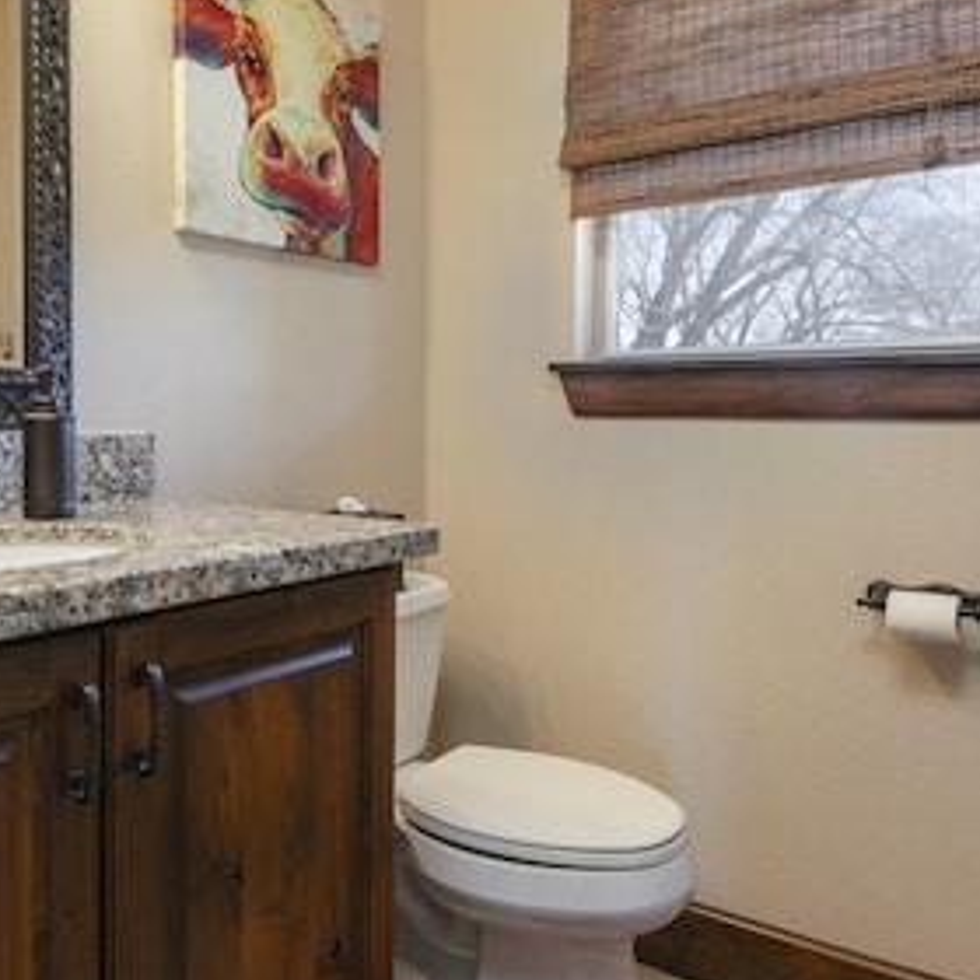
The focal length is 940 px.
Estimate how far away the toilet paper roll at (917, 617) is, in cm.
155.3
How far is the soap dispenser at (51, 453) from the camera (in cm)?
133.9
